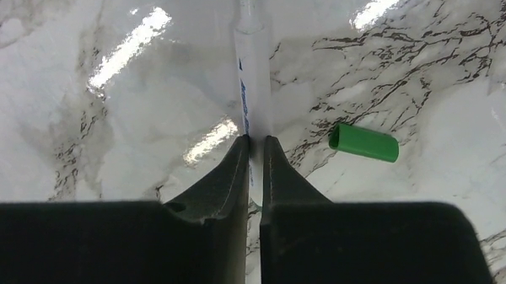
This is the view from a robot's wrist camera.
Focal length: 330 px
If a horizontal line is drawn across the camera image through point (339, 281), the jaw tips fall above it.
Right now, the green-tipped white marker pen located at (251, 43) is 2 in from the gripper tips.
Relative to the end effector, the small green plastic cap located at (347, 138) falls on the right.
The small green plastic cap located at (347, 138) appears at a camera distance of 6 in.
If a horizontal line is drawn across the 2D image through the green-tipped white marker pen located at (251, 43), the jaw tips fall below it.
